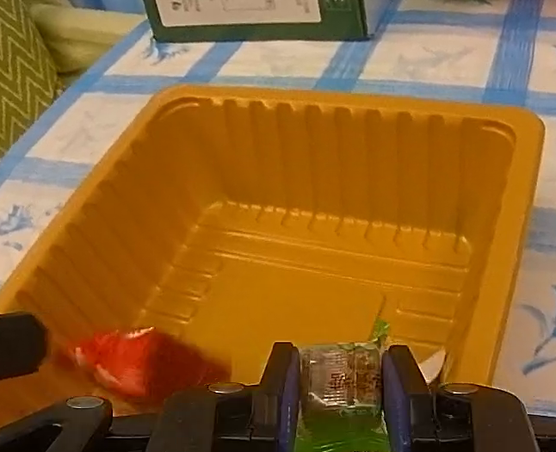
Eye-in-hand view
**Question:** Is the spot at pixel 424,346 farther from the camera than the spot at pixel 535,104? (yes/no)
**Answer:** No.

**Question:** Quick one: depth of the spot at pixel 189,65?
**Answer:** About 51.7 centimetres.

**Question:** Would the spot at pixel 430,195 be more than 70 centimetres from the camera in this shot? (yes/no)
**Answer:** No.

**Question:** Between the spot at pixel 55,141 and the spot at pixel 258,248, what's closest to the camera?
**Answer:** The spot at pixel 258,248.

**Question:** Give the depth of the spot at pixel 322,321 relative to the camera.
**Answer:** About 30.5 centimetres.

